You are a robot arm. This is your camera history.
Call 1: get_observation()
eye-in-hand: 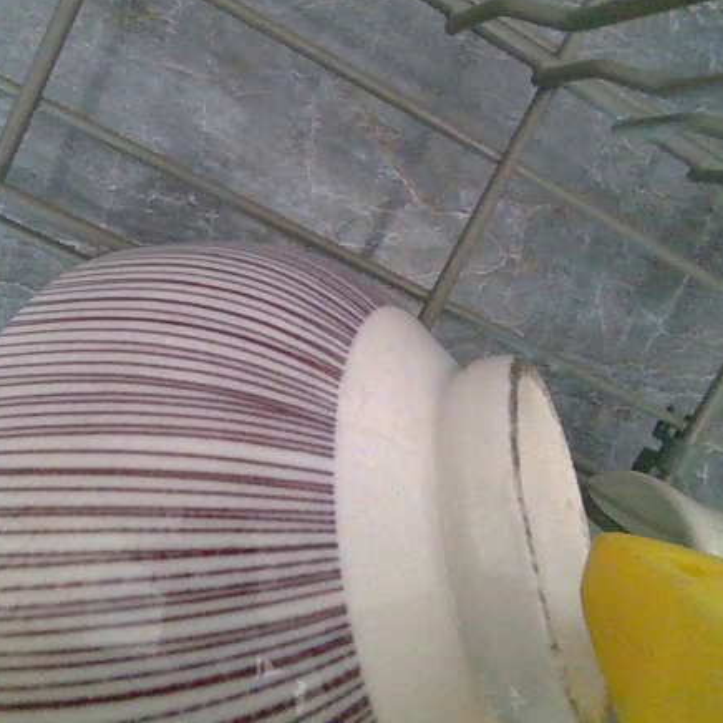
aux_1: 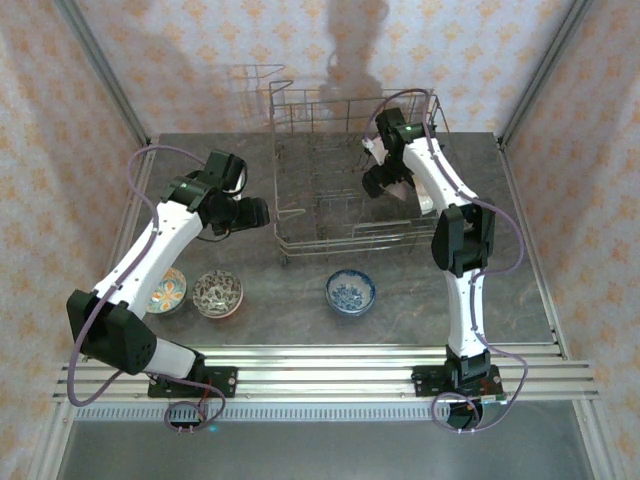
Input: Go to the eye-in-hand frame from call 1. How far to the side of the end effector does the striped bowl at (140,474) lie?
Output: left: 15 mm
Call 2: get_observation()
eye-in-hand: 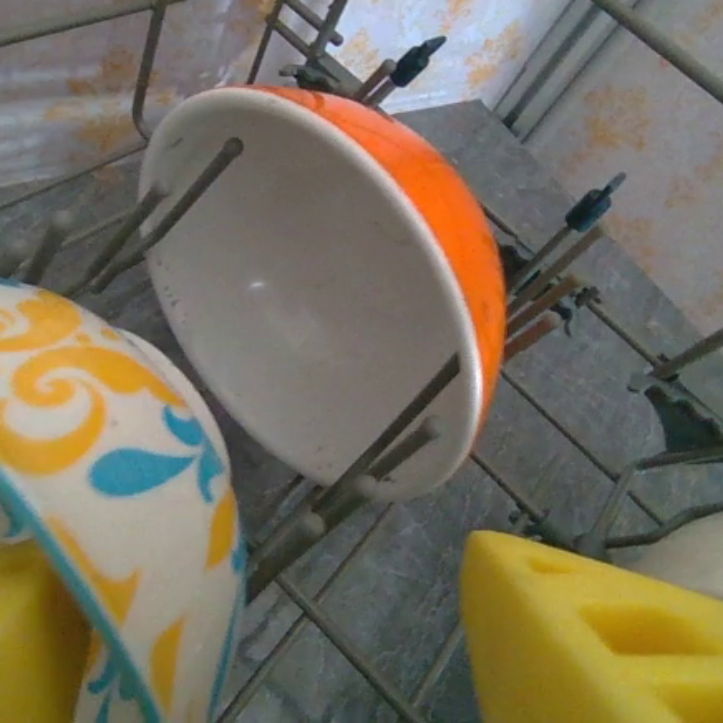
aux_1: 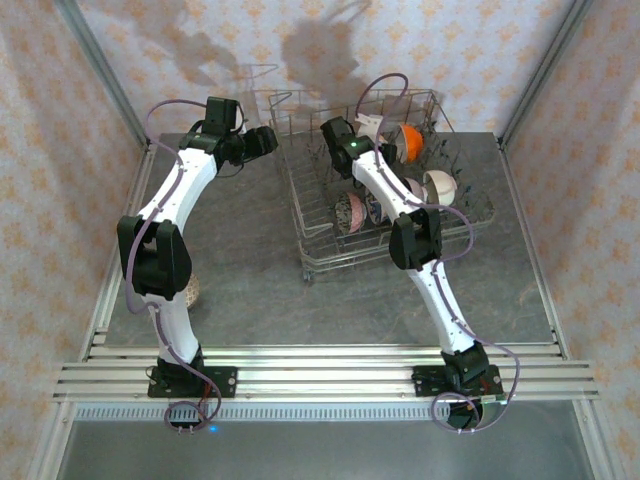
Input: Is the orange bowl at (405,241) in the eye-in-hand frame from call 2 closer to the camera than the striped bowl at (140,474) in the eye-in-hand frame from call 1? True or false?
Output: false
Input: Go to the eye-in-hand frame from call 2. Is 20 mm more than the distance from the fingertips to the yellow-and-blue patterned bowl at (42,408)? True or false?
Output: false
